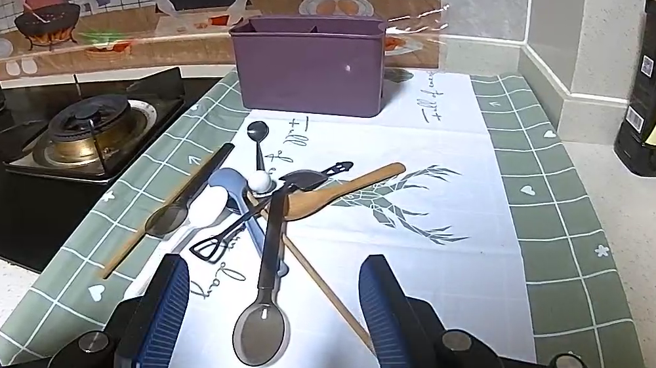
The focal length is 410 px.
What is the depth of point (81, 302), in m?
0.278
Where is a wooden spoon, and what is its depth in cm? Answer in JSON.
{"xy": [302, 204], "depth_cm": 35.7}
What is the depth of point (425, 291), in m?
0.265
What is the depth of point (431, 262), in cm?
28.7
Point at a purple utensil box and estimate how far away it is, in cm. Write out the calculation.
Pixel: (316, 65)
Edge pixels: (235, 62), (383, 67)
Span in pixels = √((383 − 235)² + (67 − 62)²) = 148 px
True span ≈ 18.3 cm
Depth = focal length × true span / span in pixels = 410 × 18.3 / 148 = 50.7 cm
